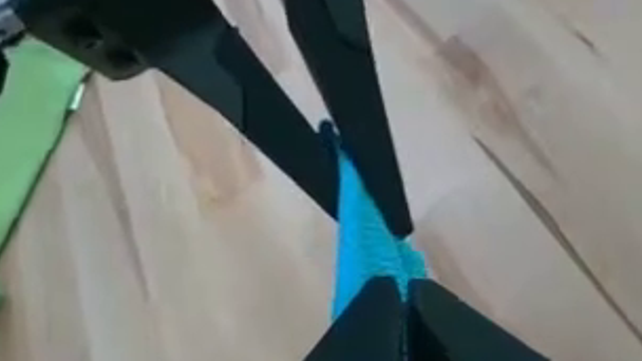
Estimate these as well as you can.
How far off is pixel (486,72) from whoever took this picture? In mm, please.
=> It's about 283 mm away.
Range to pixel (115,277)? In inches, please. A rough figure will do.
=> Roughly 15 in from the viewpoint.
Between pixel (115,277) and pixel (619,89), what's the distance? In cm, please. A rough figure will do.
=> Just about 27 cm.
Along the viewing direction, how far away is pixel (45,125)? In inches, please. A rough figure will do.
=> Approximately 19 in.
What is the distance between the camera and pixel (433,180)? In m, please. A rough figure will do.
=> Somewhere near 0.28 m.
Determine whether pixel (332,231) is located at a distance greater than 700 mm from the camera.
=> no
